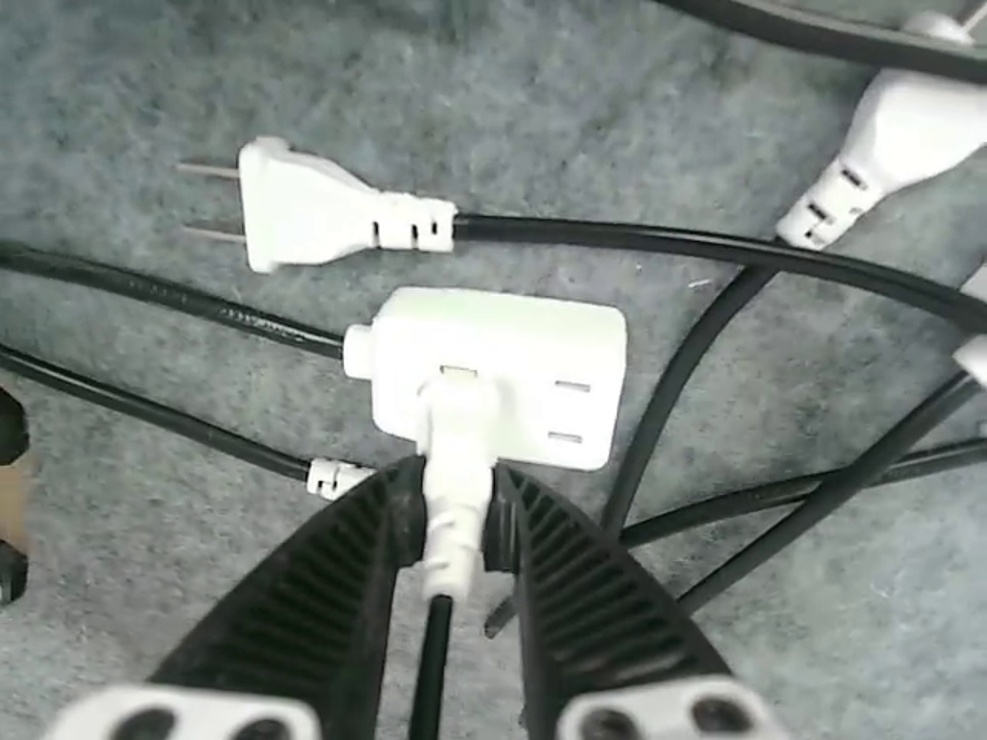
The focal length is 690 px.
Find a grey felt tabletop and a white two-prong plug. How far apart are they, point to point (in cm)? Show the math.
Grey felt tabletop: at (156, 93), depth ≈ 13.4 cm
White two-prong plug: at (458, 433), depth ≈ 12.9 cm
Difference across the image ≈ 8.7 cm
Depth difference = 13.4 − 12.9 = 0.5 cm
Distance = √(difference across the image² + depth difference²) = √(8.7² + 0.5²) = 8.7 cm
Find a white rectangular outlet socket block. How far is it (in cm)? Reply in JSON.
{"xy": [525, 372], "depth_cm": 14.0}
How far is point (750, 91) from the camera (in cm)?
12.2
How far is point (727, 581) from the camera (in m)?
0.168
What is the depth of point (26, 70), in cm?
13.4
